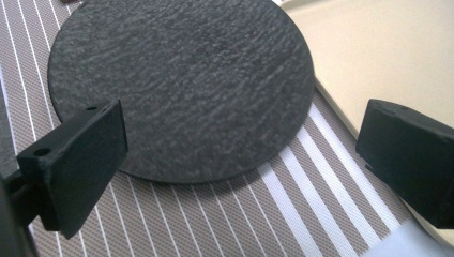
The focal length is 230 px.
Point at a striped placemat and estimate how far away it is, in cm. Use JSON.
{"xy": [309, 206], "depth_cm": 17.5}
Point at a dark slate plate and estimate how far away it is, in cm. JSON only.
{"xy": [202, 61], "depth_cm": 20.6}
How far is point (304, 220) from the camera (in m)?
0.17
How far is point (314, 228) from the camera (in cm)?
16.9
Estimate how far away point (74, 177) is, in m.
0.06
